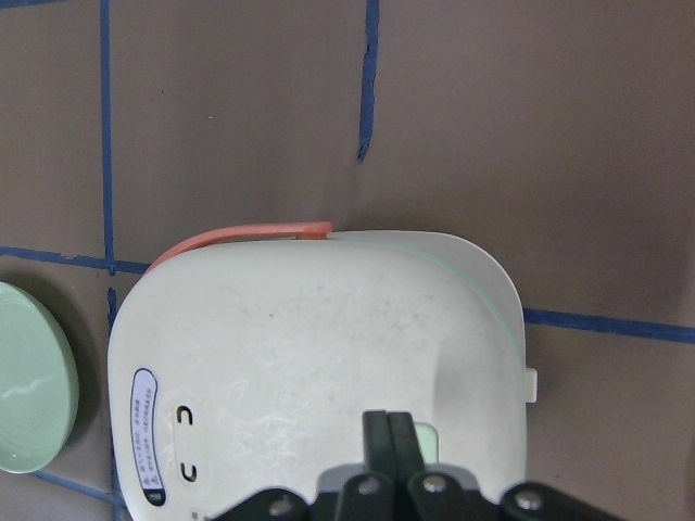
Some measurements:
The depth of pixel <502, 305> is 21.8 centimetres.
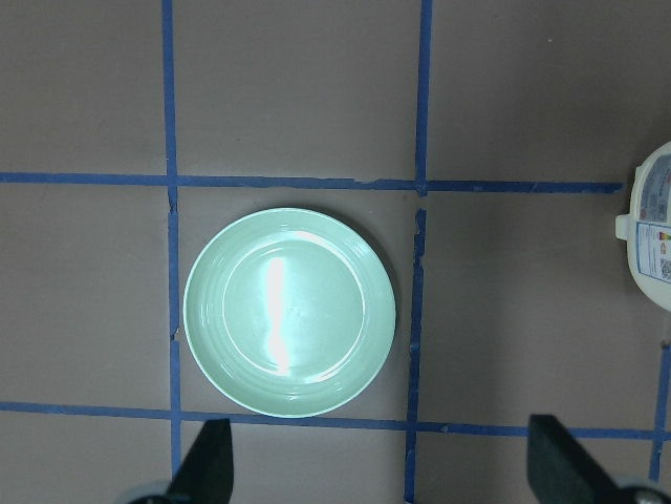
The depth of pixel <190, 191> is 47.9 centimetres.
